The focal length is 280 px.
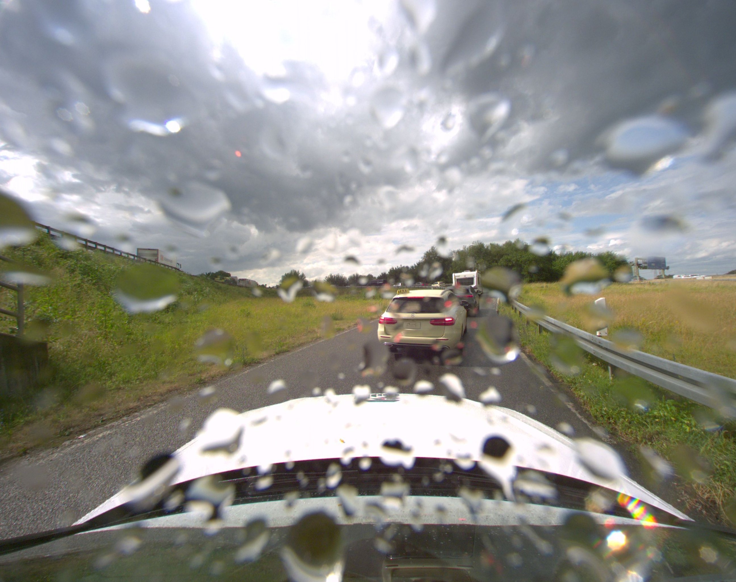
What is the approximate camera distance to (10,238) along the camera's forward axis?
38.1ft

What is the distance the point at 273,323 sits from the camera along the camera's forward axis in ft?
41.2

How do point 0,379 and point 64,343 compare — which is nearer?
point 0,379

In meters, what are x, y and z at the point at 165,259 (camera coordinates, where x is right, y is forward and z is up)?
(-31.73, 42.03, 4.49)

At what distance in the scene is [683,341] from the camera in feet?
20.4

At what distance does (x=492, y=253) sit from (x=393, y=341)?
2835 inches

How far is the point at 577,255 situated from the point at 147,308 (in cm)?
7849

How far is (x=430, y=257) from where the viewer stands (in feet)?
256

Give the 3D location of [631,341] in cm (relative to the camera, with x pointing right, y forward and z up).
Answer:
(652, 695, -130)

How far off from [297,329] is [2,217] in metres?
16.6

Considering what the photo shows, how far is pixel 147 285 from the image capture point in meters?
18.6

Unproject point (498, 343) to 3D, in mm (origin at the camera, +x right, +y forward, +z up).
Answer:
(3276, 7207, -1387)

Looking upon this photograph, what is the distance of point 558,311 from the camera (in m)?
14.6

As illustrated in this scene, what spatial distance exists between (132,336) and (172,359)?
2.42 metres

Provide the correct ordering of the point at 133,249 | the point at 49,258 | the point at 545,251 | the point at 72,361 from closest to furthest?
the point at 72,361
the point at 49,258
the point at 133,249
the point at 545,251

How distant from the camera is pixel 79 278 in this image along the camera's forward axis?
11187mm

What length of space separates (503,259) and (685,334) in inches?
2469

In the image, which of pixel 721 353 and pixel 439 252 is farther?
pixel 439 252

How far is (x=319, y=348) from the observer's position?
738cm

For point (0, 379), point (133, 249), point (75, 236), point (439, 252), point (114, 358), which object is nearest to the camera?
point (0, 379)

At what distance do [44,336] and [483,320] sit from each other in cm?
1229

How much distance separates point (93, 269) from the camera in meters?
12.9
